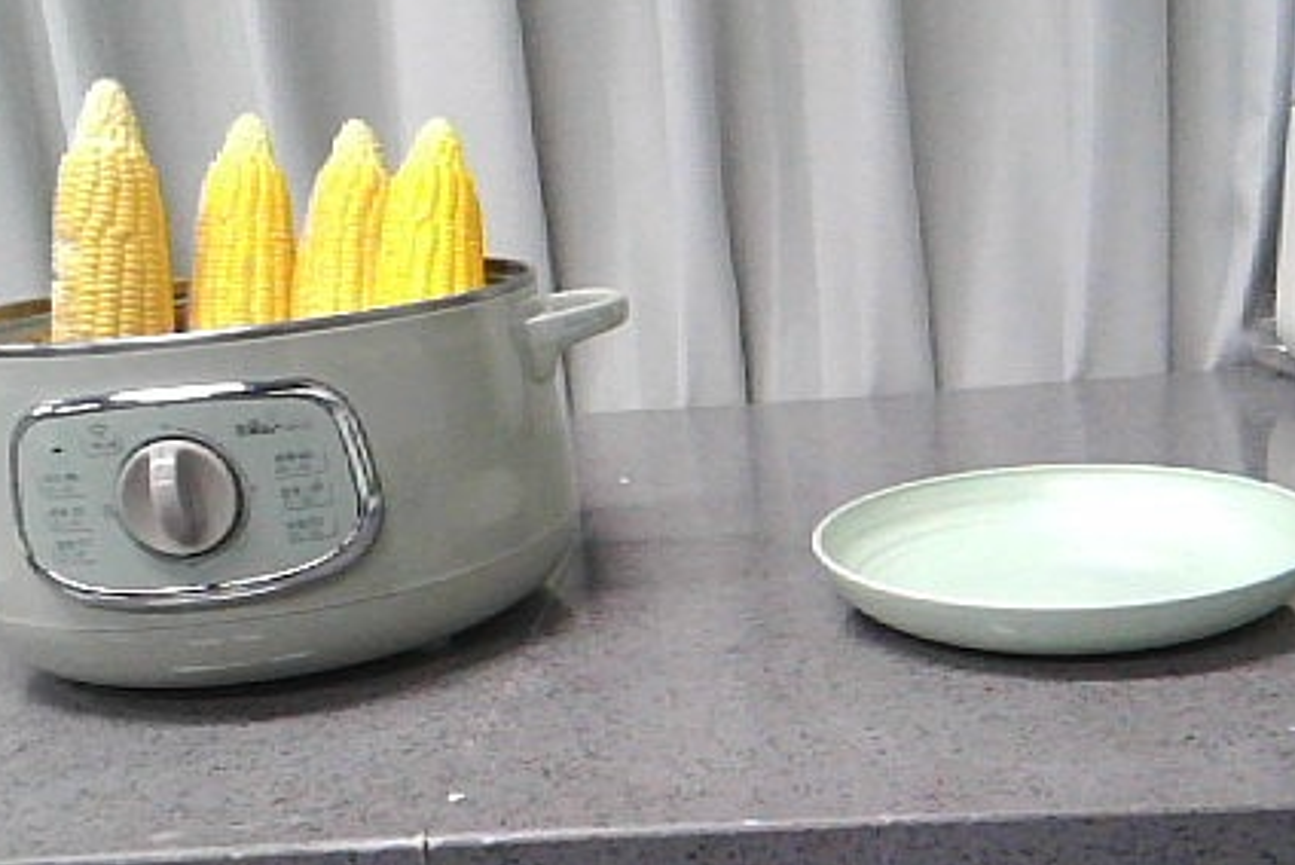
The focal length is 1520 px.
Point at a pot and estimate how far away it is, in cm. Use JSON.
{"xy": [294, 496], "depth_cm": 52.1}
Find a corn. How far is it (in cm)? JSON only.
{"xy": [111, 227], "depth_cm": 63.4}
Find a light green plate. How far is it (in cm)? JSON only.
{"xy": [1049, 557], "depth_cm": 63.0}
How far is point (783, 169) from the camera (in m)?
1.003
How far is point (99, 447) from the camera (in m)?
0.511
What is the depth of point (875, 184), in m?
0.985
